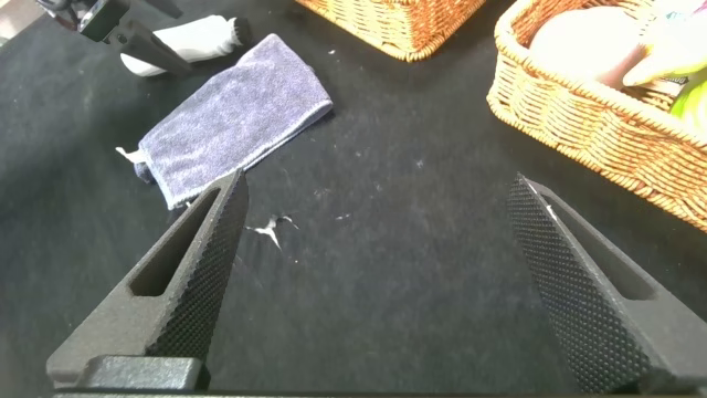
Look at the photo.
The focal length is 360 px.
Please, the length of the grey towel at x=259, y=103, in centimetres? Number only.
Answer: 17.0
